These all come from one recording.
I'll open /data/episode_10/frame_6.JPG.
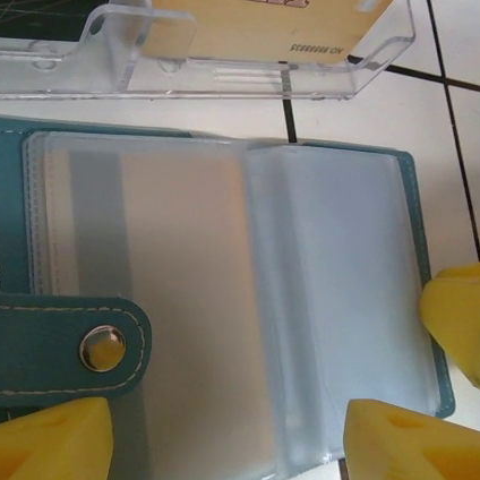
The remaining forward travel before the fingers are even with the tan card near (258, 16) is 3.3 inches.
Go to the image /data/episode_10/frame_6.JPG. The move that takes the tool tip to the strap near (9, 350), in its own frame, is 1.7 inches to the left, 0.6 inches up and 0.1 inches forward.
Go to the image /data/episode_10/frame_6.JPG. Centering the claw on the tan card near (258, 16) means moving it 0.4 inches to the right and 3.0 inches up.
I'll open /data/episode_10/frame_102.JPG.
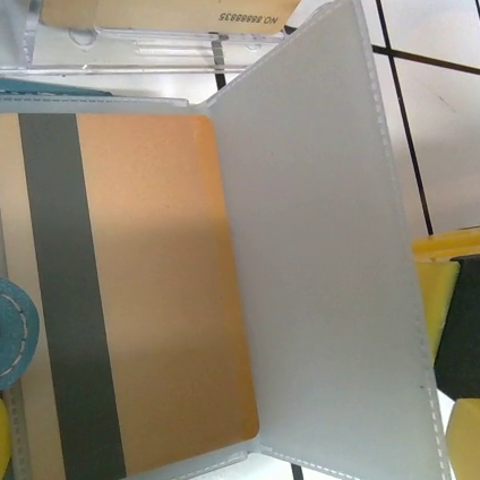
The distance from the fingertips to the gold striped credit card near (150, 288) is 1.5 inches.
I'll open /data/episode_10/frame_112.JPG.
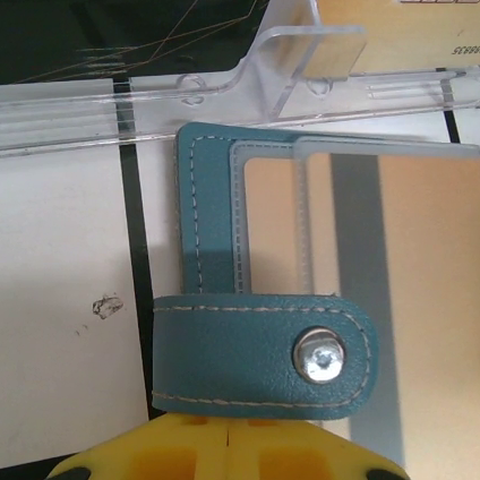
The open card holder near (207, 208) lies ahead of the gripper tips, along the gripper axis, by 1.1 inches.
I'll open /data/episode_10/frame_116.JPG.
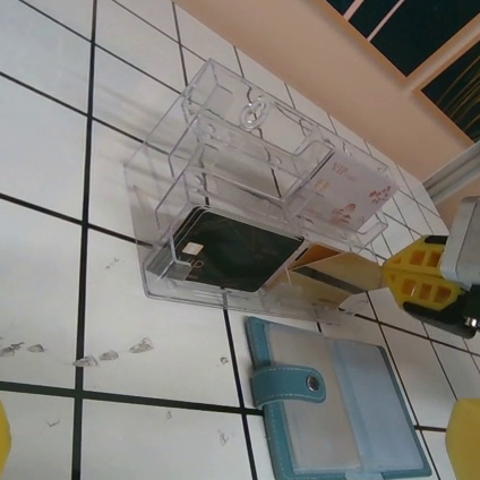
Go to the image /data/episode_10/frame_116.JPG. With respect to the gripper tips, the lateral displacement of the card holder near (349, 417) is 3.3 inches to the right.
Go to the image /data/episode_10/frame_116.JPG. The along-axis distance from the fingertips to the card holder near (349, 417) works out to 6.0 inches.
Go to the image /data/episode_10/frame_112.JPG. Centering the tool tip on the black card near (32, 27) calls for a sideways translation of 1.5 inches to the left.
